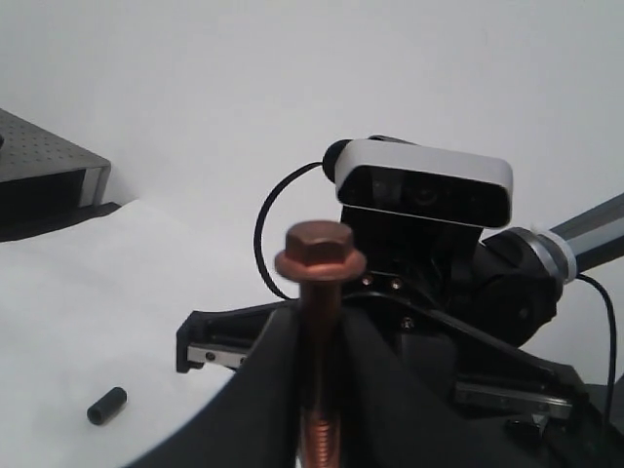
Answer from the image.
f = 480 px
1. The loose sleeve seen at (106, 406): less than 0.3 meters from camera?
No
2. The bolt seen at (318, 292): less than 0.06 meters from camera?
No
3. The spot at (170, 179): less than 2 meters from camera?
Yes
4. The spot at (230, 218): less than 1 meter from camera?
Yes
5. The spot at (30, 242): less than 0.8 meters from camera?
Yes
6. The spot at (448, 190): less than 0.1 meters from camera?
No
